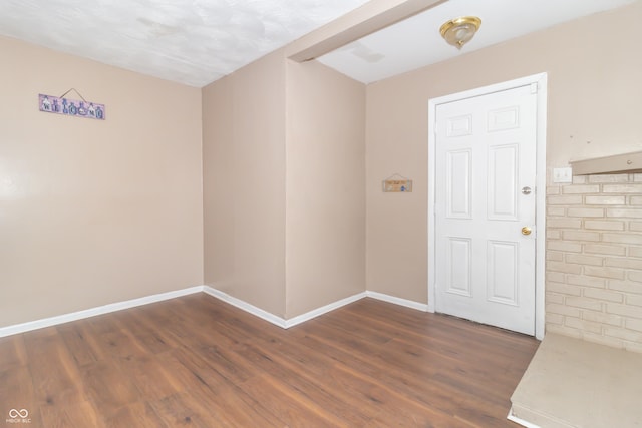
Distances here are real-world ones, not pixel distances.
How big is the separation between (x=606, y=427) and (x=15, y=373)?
370cm

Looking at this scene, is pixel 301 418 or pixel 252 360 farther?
pixel 252 360

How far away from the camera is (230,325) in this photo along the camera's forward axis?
3105 mm

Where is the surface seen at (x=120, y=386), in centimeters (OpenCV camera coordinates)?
(-133, 115, 210)

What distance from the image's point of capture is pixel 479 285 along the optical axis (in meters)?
3.10

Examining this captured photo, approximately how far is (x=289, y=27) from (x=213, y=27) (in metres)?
0.64

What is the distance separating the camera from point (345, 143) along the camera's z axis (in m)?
3.65

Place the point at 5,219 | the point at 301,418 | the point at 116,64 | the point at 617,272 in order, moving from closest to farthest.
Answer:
the point at 301,418 < the point at 617,272 < the point at 5,219 < the point at 116,64

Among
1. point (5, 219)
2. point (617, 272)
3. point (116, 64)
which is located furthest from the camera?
point (116, 64)

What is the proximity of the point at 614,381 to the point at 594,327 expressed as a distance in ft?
1.94

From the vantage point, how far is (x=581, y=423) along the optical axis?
1.67 meters

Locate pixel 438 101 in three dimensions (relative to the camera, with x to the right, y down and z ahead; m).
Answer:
(1.23, -1.17, 3.27)

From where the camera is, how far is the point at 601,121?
7.99 feet

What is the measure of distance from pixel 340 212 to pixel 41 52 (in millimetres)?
3311

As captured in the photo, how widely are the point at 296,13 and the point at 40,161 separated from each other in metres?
2.76

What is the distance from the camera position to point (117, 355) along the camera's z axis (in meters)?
2.50

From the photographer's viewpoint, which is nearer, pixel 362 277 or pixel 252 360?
pixel 252 360

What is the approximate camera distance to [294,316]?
3.12 meters

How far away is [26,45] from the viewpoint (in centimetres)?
289

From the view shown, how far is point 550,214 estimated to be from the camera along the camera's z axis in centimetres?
266

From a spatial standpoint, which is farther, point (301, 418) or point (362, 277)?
point (362, 277)

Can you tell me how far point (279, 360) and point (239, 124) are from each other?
248cm

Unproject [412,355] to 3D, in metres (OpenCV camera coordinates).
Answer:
(0.73, 1.12, 2.49)
